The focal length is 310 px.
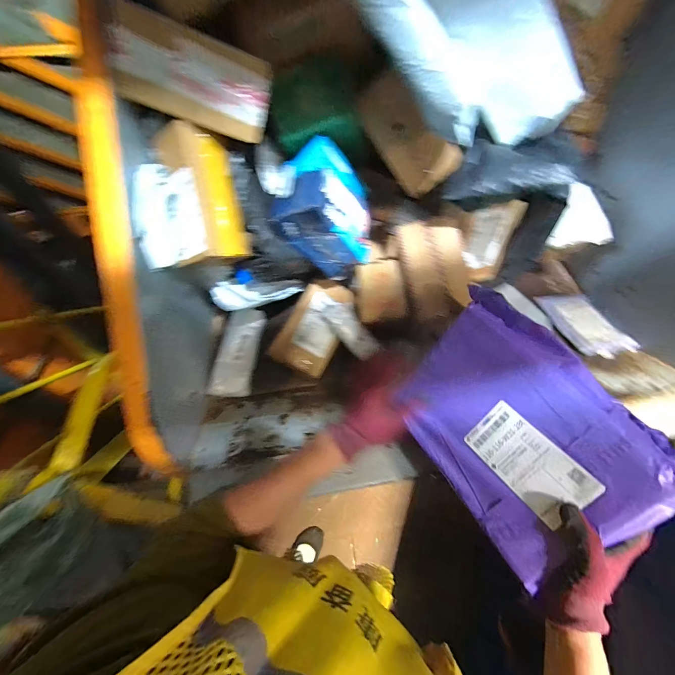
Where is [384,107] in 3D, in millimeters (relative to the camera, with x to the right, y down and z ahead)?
(79, -388, 519)

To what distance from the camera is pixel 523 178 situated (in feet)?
1.495

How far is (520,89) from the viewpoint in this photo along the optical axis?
439 mm

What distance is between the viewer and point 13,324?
3.861ft

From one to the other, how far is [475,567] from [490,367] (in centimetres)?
71.2

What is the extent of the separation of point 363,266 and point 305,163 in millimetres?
210

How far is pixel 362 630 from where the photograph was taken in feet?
0.841

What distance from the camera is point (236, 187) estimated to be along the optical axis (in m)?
0.506

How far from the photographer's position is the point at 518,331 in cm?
40.3

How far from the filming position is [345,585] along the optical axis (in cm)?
29.2

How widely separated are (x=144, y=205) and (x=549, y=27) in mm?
595

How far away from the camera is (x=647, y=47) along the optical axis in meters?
0.585

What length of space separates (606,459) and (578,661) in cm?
19.7

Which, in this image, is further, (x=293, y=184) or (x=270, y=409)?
(x=270, y=409)

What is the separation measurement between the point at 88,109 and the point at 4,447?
1.300m

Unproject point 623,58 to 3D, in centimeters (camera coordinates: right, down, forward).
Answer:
(57.5, -56.0, 61.6)

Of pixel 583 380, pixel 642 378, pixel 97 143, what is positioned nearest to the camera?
pixel 583 380

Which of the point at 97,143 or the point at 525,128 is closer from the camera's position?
the point at 97,143

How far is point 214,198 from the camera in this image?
488 mm

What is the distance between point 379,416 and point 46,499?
372 millimetres

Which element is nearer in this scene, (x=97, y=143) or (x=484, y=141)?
(x=97, y=143)

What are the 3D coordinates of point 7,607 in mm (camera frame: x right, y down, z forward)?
(-485, 396, 450)

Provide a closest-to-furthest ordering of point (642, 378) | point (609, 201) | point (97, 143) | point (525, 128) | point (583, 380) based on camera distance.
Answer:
point (583, 380), point (97, 143), point (525, 128), point (642, 378), point (609, 201)
